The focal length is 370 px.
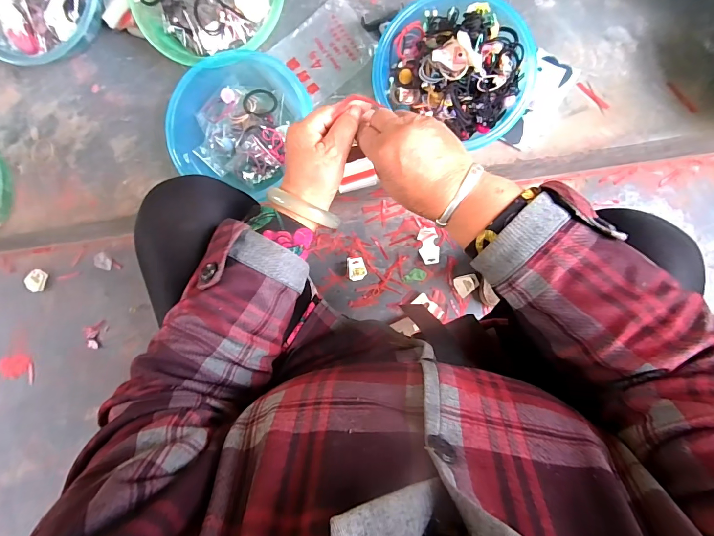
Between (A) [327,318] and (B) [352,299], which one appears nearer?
(A) [327,318]

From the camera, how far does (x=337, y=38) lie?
60.7 cm

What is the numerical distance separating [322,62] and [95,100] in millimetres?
406

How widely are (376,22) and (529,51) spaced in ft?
0.780

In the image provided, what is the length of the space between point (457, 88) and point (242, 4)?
0.352 metres

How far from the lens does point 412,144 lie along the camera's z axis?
0.290m

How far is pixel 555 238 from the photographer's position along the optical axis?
10.73 inches

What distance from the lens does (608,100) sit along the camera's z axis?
579 millimetres

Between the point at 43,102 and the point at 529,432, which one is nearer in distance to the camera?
the point at 529,432

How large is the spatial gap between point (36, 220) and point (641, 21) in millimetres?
1072

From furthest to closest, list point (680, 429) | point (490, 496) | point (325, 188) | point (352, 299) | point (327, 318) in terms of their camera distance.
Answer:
point (352, 299)
point (327, 318)
point (325, 188)
point (680, 429)
point (490, 496)

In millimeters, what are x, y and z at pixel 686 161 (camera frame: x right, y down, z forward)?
(682, -220, 756)

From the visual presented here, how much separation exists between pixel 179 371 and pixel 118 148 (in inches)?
20.84

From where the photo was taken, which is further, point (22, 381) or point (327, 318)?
point (22, 381)

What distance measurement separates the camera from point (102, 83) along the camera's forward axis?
2.085 ft

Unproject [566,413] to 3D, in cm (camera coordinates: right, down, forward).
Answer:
(14.2, 9.9, 24.8)

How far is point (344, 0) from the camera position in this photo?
0.601m

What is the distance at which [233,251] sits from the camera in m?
0.325

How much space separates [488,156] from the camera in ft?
1.954

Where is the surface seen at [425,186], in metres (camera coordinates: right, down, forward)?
(0.055, -0.066, 0.297)

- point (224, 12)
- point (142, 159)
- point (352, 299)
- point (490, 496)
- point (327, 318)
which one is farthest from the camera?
point (352, 299)

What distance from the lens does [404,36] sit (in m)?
0.544

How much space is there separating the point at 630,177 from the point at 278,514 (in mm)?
901
